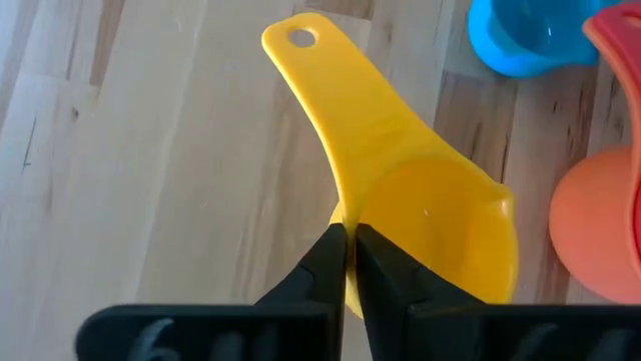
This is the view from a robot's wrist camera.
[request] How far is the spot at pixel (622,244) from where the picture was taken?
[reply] 0.136 m.
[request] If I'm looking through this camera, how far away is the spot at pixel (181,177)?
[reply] 0.170 m.
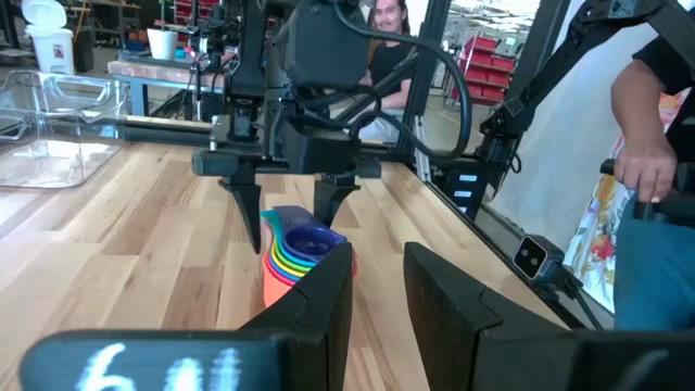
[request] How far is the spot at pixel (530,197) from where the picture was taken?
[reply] 2.735 m.
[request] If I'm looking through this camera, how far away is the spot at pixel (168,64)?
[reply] 1.653 m.
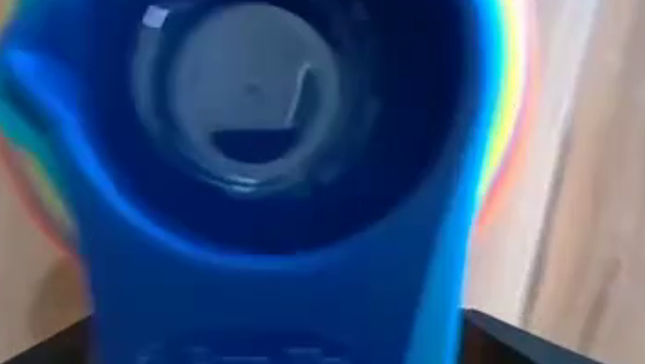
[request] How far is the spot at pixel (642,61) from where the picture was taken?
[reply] 0.165 m.
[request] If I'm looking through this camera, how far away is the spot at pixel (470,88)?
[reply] 0.078 m.
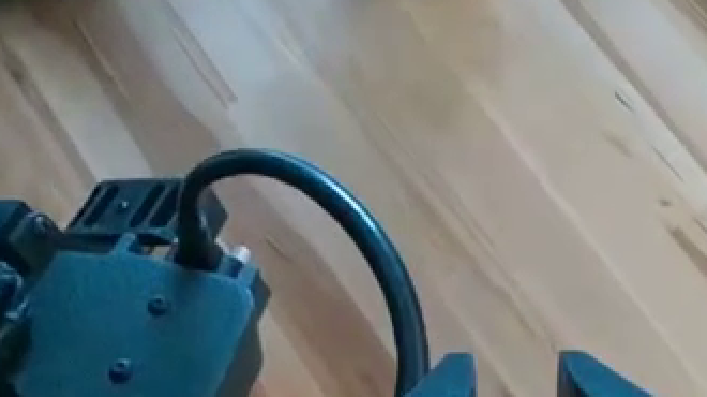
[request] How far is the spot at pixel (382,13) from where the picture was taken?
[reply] 0.476 m.
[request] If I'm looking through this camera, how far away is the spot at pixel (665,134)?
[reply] 0.419 m.
